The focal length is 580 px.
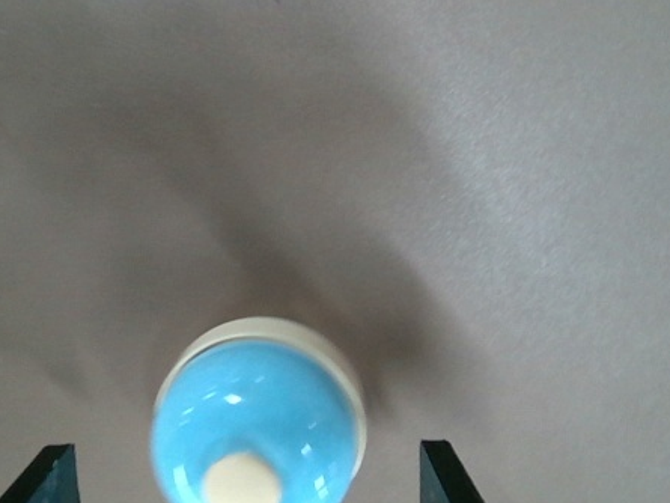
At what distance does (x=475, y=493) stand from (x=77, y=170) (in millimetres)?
136

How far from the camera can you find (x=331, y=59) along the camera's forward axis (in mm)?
159

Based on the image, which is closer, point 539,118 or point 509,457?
point 539,118

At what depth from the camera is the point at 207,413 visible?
0.476 ft

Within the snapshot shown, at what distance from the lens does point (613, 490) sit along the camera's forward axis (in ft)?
0.614

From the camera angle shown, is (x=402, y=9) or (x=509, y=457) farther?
(x=509, y=457)

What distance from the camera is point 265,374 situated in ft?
0.496

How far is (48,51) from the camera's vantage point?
6.28 inches

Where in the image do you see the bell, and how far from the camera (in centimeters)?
[258, 432], 14.3 centimeters

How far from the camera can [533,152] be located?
16.4cm

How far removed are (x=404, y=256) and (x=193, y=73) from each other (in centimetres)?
8.0

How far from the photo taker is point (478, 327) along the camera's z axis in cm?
17.6

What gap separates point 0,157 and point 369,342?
0.125m

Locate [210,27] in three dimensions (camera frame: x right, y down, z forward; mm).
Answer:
(-35, -62, 158)

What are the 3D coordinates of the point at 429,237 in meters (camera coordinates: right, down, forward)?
(0.027, -0.004, 0.170)

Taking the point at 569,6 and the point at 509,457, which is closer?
the point at 569,6

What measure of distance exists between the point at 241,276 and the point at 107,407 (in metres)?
0.064

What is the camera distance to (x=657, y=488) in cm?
18.7
